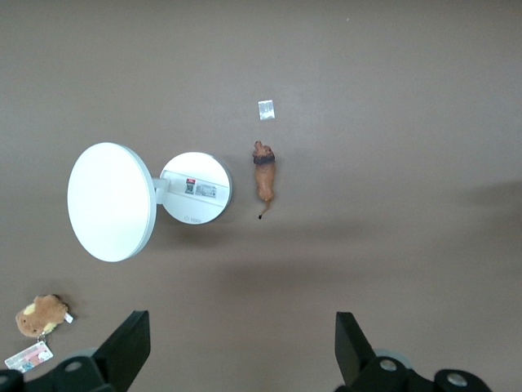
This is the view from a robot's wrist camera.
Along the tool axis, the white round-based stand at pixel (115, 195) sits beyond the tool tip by 0.143 m.
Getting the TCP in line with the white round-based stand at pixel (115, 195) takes 0.132 m to the left and 0.054 m up.
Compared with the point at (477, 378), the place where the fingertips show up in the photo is higher.
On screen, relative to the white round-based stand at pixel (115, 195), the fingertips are lower.
